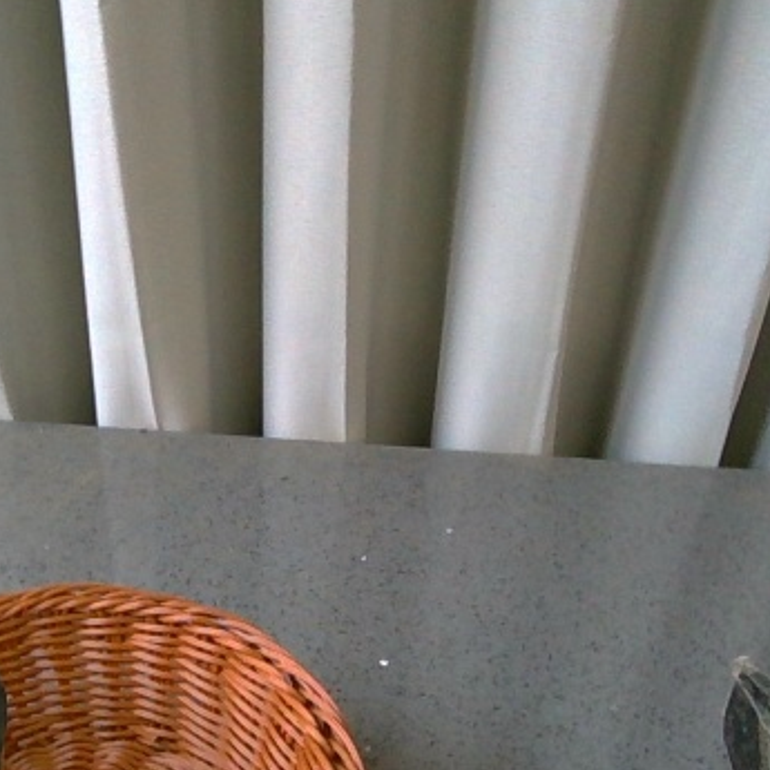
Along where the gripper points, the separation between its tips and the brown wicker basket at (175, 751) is 20.9 cm.
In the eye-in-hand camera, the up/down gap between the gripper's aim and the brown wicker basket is 22.1 cm down.
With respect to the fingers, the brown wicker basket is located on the left.
